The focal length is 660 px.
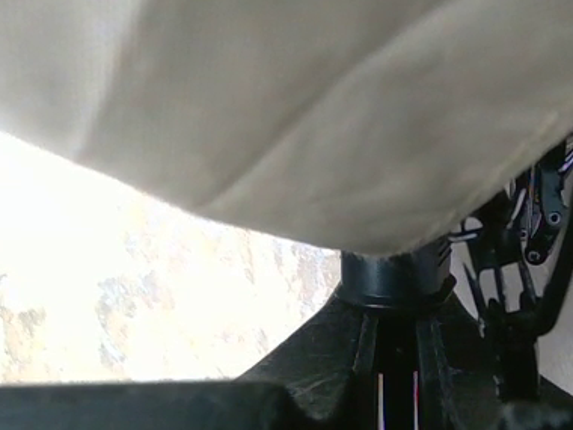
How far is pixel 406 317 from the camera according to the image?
0.341 feet

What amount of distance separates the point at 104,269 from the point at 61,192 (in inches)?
1.18

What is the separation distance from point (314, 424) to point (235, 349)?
178 millimetres

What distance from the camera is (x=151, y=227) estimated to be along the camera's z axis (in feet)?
0.725

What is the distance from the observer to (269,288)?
20.3cm

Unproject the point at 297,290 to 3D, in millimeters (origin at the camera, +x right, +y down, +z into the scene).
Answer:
(4, 22, 197)

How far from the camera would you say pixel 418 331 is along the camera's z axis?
9.9 cm

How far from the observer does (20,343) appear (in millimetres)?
268

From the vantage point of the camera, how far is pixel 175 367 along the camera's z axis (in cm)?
23.0

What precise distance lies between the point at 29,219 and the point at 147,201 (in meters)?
0.054

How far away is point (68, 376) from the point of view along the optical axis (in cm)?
25.9

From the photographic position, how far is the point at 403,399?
0.257 feet

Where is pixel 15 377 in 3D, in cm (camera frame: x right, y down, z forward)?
(-10.1, 6.2, 27.4)

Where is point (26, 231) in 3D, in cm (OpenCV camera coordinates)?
(-9.0, 0.5, 25.1)

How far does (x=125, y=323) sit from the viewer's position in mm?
237
